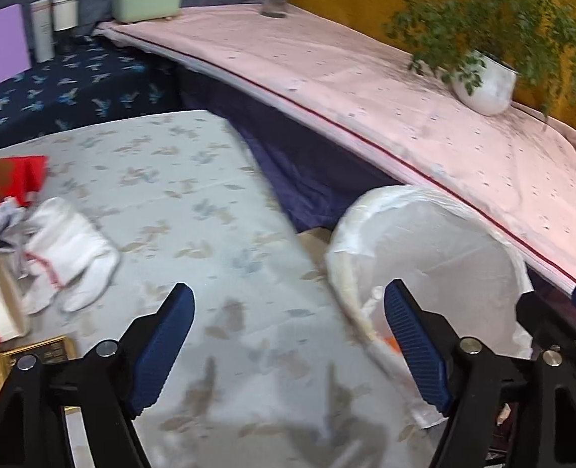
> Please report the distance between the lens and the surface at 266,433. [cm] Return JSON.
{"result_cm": 17.5}
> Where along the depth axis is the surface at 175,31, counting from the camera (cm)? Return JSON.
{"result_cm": 58.2}
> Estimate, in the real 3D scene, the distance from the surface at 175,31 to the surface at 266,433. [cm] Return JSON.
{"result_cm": 77.2}
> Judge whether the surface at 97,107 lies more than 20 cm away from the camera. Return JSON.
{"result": true}
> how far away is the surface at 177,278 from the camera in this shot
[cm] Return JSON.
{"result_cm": 23.9}
